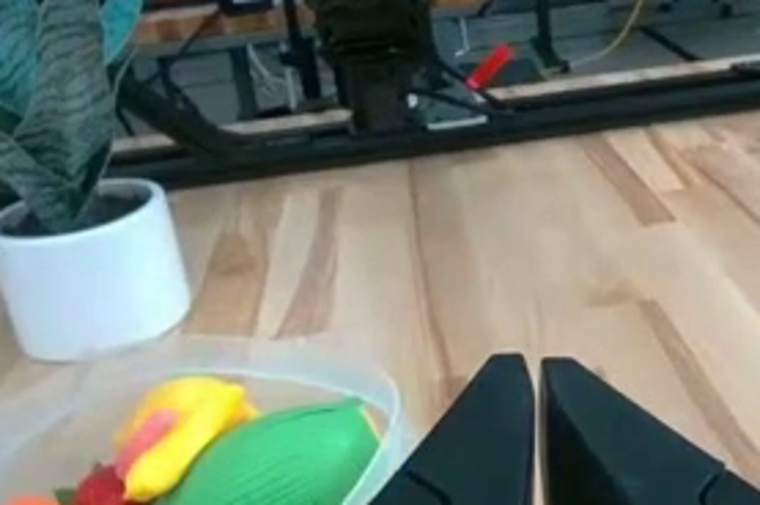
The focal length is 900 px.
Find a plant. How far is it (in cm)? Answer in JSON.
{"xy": [9, 80], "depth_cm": 44.9}
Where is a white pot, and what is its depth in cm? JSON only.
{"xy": [94, 284], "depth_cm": 47.5}
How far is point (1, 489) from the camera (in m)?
0.342
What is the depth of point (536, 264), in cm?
53.5
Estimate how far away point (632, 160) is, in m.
0.683
